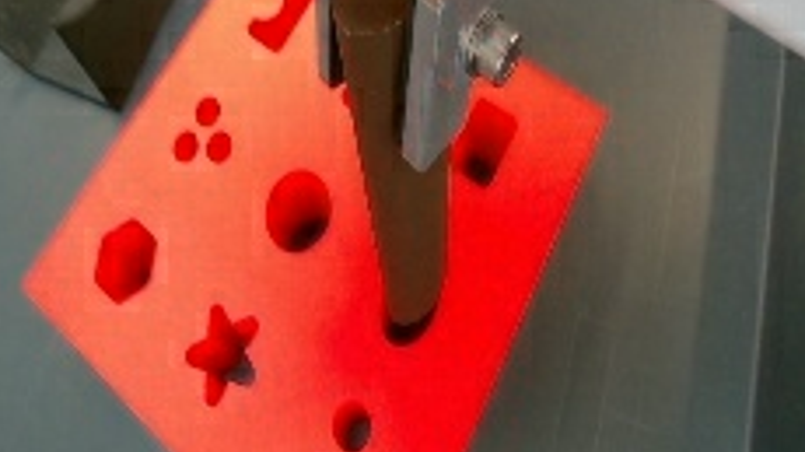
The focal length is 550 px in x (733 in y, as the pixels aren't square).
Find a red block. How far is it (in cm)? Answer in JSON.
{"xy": [337, 450], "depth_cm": 25.0}
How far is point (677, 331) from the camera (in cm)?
29.6
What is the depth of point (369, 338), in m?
0.26
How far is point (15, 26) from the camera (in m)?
0.39
